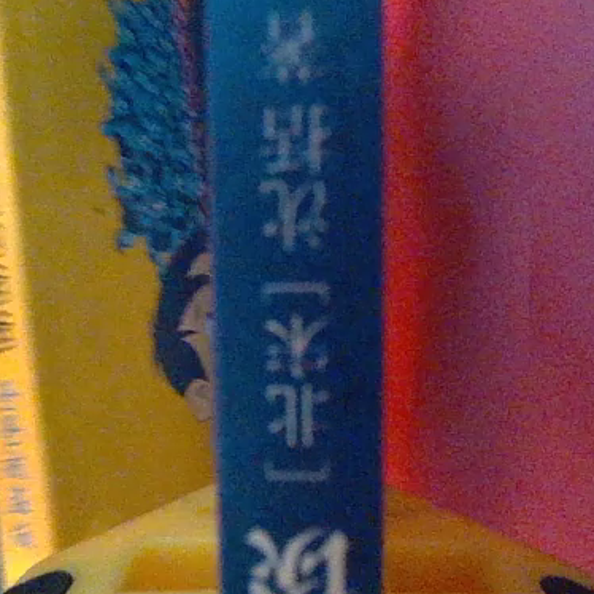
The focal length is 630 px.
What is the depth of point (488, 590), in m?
0.062
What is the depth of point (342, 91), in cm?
4.5
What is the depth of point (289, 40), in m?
0.045
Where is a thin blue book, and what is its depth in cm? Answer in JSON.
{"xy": [288, 212], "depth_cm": 4.5}
